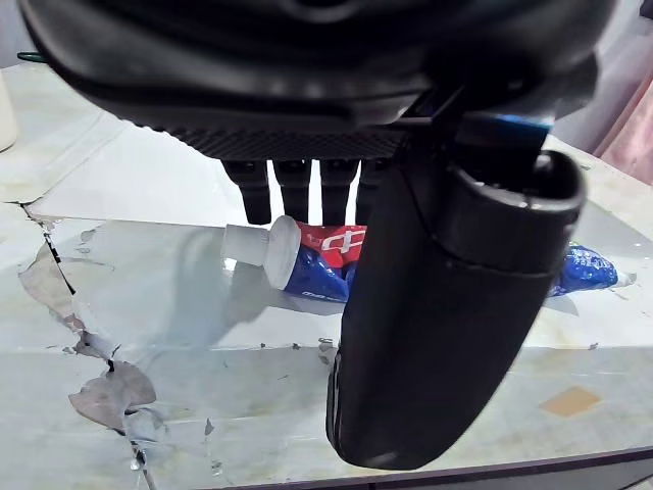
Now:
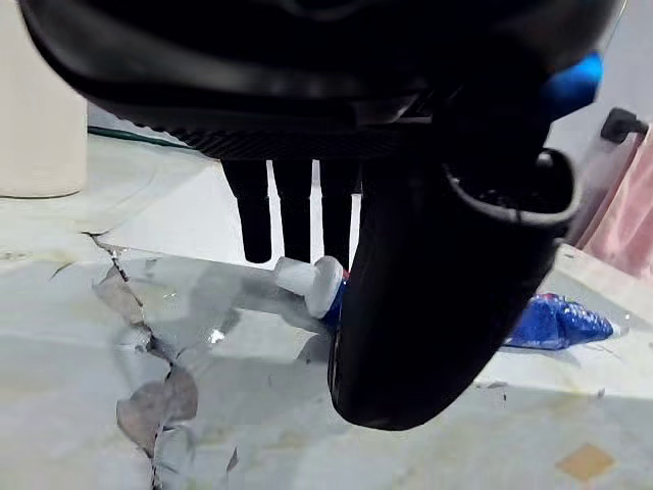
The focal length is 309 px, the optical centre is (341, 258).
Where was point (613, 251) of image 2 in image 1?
[636, 156]
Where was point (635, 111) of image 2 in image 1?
out of view
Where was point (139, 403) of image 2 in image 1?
[91, 396]
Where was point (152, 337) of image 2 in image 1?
[85, 333]
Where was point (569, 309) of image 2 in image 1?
[572, 256]
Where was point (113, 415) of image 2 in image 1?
[70, 406]
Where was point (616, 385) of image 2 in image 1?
[613, 331]
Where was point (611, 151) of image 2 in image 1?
[649, 33]
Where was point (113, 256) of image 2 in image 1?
[45, 231]
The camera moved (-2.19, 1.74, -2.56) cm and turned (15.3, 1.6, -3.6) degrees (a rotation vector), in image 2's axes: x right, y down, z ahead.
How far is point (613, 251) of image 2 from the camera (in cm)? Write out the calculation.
In image 1: (636, 156)
Lens distortion: small
With the camera's turn undone = (636, 156) rotated by (-15.3, -1.6, 3.6) degrees = (611, 260)
Shift in y = 260 - 251 = 9 px, too small to triangulate
Depth: about 68.3 cm
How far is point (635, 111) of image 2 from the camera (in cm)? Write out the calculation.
In image 1: out of view, so can't triangulate
Depth: about 63.5 cm
